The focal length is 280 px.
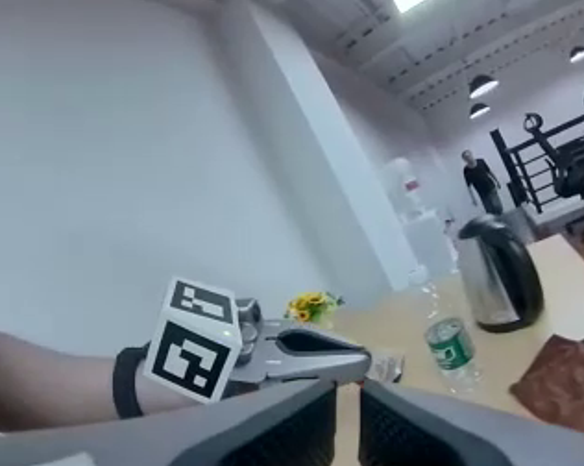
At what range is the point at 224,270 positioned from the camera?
102.2cm

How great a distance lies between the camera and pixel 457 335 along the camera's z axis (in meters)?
0.334

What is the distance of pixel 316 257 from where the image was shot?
1.398 m

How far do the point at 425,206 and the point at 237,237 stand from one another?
57.54 inches

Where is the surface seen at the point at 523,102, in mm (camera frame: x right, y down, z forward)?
(3975, -2437, 3656)

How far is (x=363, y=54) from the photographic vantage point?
9.876 feet

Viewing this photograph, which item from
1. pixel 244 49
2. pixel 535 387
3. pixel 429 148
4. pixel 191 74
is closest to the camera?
pixel 535 387

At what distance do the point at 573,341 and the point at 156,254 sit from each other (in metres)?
1.047

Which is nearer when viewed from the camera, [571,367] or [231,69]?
[571,367]

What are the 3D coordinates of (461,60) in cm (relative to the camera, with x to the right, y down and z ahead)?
(254.9, -283.5, 354.1)

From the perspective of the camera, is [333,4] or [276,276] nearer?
[276,276]

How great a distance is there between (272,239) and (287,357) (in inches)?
40.24

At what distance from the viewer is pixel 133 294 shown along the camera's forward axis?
30.69 inches

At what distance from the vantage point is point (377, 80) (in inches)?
159.78

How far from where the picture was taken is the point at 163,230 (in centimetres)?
92.3

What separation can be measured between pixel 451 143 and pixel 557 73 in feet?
8.024

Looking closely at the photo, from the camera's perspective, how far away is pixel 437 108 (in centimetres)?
458.4

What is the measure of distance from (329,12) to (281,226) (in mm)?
2423

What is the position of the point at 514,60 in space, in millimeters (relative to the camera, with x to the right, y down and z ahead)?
(3814, -3251, 3589)

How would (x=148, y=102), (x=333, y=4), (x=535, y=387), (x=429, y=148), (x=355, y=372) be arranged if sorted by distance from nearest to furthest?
(x=355, y=372) < (x=535, y=387) < (x=148, y=102) < (x=333, y=4) < (x=429, y=148)

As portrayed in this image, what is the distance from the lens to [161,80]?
3.709 ft

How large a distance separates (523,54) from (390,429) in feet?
20.419

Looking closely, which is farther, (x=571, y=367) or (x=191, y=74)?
(x=191, y=74)
